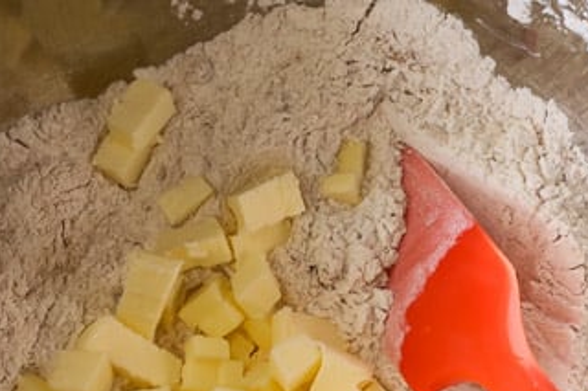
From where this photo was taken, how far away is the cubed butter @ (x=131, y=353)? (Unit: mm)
442 millimetres
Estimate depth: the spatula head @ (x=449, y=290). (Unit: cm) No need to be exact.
44 centimetres
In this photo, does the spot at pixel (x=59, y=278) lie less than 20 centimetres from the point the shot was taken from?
no
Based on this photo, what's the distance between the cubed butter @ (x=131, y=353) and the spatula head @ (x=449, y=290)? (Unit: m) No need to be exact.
0.08 metres
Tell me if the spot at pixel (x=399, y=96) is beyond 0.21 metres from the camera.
yes
